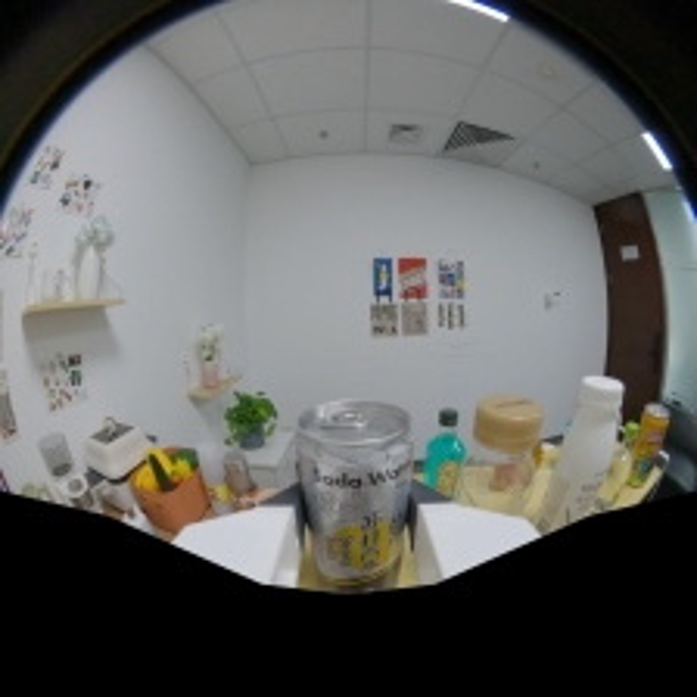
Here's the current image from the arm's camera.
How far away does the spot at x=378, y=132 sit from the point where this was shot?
about 144.3 cm
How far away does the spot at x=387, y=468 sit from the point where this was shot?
about 9.5 cm
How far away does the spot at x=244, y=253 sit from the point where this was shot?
about 185.8 cm
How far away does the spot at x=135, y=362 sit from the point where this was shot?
about 78.6 cm
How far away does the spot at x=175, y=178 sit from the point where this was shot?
about 88.2 cm
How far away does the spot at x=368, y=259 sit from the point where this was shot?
about 185.9 cm
